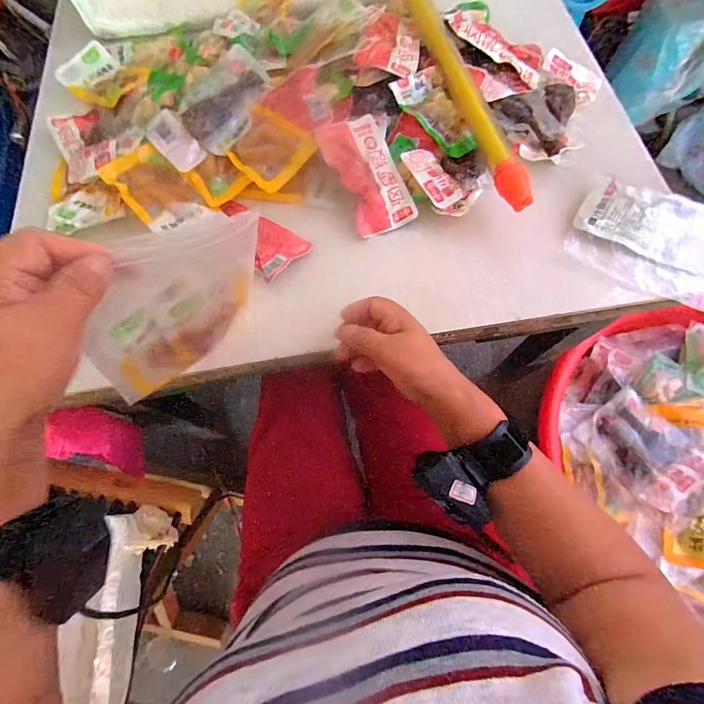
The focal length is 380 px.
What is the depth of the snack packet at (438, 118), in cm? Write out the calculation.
Edge pixels: (411, 75), (455, 158)
Actual size ~ 11.2 cm
Size in the image = sqrt((455 - 411)**2 + (158 - 75)**2) = 94 px
Distance from the camera = focal length * actual size / size in the image = 380 * 11.2 / 94 = 45.3 cm
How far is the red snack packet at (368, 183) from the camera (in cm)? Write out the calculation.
Edge pixels: (343, 121), (388, 232)
Actual size ~ 14.1 cm
Size in the image = sqrt((388 - 343)**2 + (232 - 121)**2) = 120 px
Distance from the camera = focal length * actual size / size in the image = 380 * 14.1 / 120 = 44.6 cm
